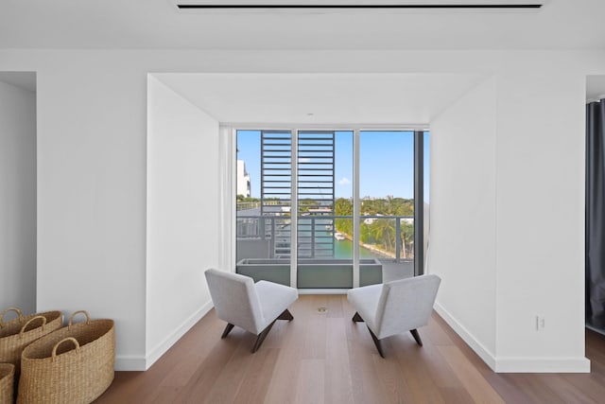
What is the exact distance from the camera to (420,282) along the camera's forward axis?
242 cm

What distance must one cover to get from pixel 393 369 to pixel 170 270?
1.99 m

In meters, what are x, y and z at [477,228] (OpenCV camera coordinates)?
(1.48, 0.22, 2.56)

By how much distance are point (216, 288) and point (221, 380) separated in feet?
2.38

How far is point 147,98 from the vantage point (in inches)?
89.6

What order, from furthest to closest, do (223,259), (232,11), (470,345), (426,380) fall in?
1. (223,259)
2. (470,345)
3. (426,380)
4. (232,11)

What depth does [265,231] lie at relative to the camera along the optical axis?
419cm

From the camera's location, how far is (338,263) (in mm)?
4152

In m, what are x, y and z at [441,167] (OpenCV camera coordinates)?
(1.55, -0.38, 3.38)

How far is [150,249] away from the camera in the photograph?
234 cm

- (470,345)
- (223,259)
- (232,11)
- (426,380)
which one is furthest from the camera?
(223,259)

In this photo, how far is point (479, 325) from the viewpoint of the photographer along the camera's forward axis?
2.51 metres

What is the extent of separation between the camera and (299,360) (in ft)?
7.89

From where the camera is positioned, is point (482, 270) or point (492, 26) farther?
point (482, 270)

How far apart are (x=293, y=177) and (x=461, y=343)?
2.61 metres

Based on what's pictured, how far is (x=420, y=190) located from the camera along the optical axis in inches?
162

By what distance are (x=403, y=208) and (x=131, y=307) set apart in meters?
3.32

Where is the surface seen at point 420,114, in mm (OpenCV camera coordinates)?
(1323, -977, 3414)

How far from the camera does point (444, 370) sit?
2.27 metres

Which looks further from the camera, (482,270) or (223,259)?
(223,259)

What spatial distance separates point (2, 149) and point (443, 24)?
11.2ft

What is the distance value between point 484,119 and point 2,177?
3.87 meters

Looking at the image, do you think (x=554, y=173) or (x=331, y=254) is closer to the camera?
(x=554, y=173)
